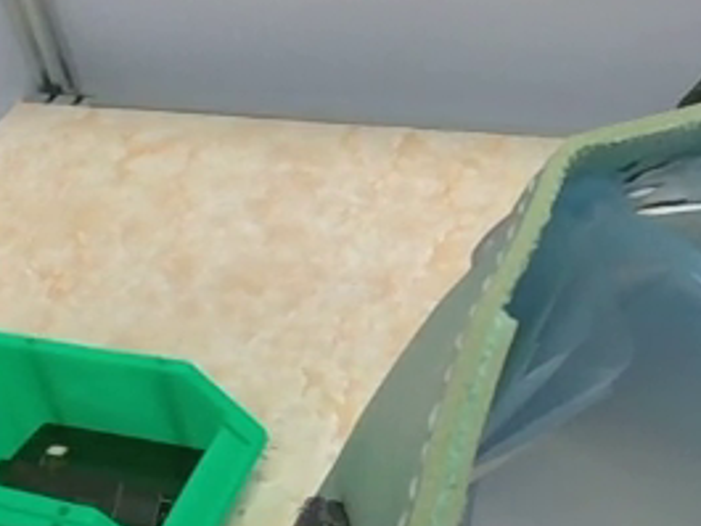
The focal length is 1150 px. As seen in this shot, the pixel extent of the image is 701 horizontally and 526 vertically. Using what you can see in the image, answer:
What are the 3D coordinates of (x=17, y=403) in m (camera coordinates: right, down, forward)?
(-0.204, 0.087, 0.700)

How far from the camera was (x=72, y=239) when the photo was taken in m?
0.900

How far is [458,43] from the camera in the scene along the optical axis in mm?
966

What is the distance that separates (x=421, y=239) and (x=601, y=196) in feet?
2.388

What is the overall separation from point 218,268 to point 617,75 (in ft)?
1.179

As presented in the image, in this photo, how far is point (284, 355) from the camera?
2.503 ft

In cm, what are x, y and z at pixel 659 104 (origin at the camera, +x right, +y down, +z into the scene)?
(25.3, -12.7, 94.3)

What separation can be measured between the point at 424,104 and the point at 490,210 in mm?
194

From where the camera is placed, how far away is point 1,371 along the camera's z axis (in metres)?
0.689

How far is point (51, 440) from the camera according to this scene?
0.702 m

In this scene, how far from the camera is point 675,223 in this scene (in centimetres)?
11.4

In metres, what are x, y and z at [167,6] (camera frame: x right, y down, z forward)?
(-0.161, -0.224, 1.045)

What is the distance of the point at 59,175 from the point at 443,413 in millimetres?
920

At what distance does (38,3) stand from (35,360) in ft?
1.644

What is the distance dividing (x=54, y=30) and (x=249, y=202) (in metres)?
0.332

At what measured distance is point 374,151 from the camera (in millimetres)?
930

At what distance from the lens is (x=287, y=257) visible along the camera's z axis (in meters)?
0.844

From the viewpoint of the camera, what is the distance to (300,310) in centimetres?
79.6
